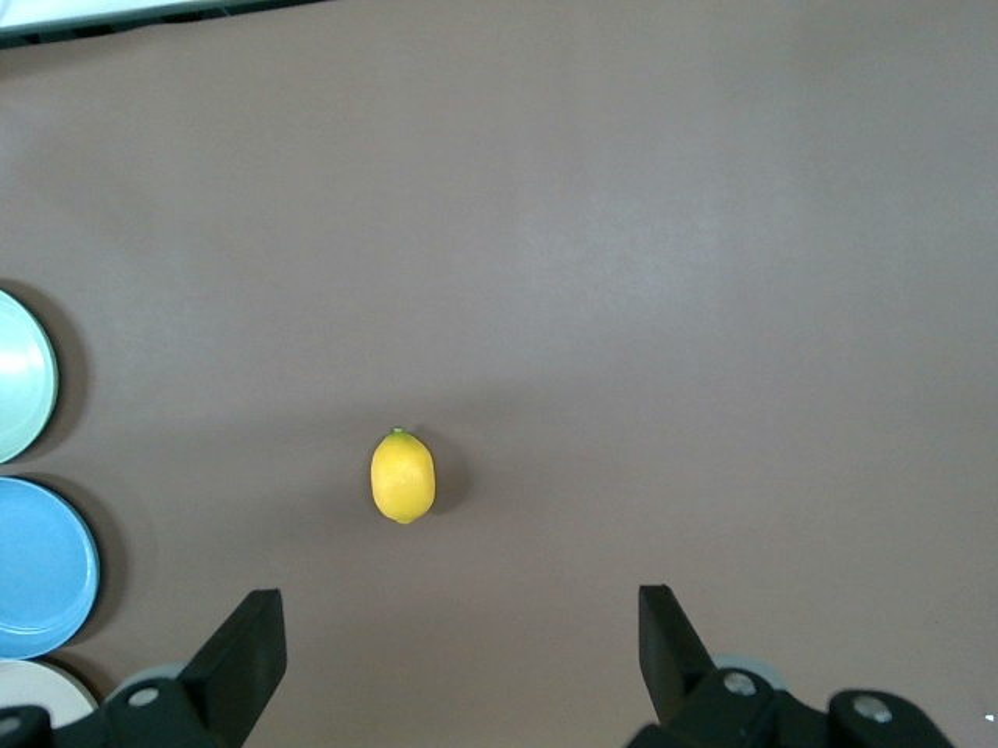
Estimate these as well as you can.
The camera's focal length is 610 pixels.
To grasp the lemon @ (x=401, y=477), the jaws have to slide left.
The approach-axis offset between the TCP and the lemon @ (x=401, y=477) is 39.6 centimeters.
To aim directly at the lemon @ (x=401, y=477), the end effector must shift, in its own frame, down.
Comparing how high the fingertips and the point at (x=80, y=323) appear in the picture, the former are lower.
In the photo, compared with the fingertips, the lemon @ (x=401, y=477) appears higher.
